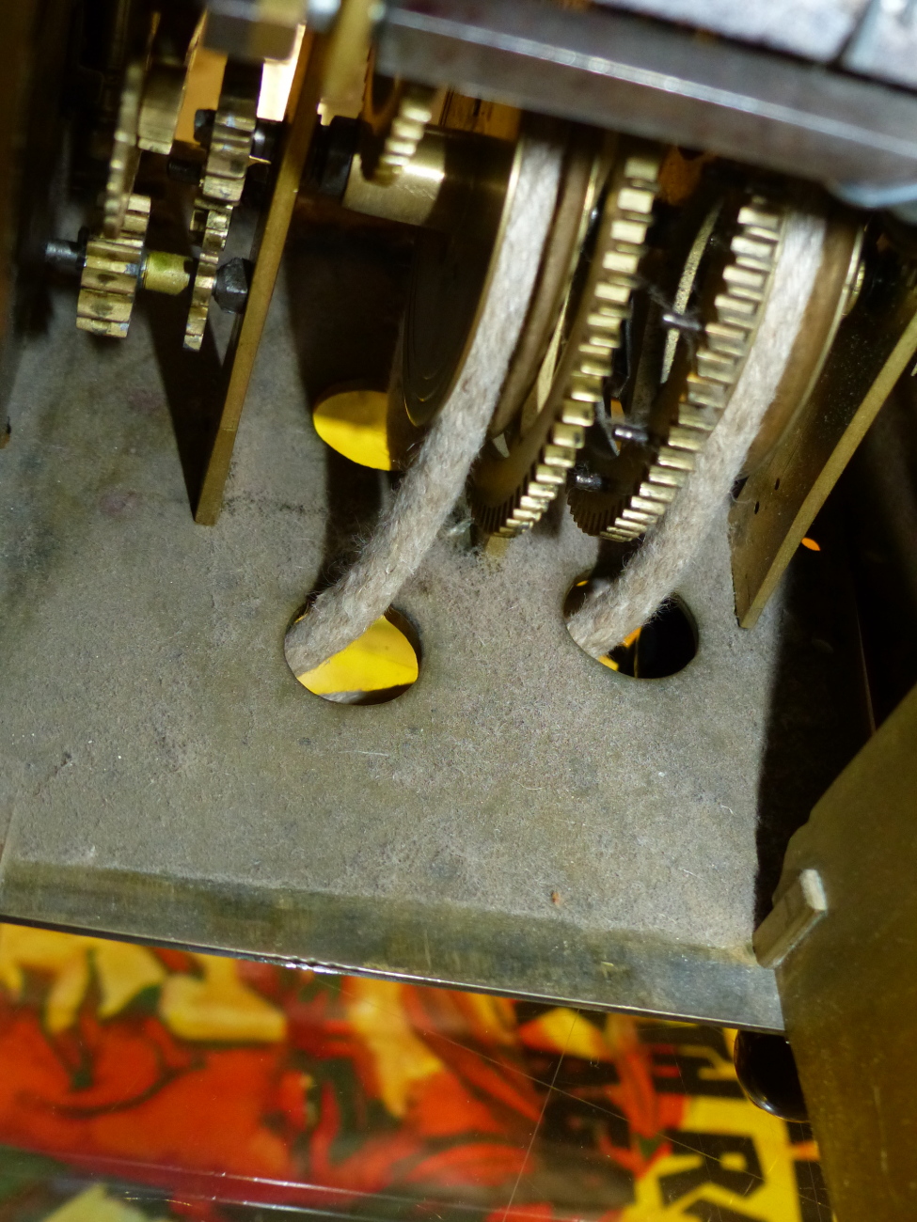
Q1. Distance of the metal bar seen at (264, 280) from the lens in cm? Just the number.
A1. 28

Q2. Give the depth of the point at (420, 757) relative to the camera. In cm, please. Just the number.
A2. 31

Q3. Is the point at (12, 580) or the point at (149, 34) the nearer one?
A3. point at (149, 34)

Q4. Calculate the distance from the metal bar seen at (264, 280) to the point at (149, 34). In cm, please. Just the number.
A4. 4

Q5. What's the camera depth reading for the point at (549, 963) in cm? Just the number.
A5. 29

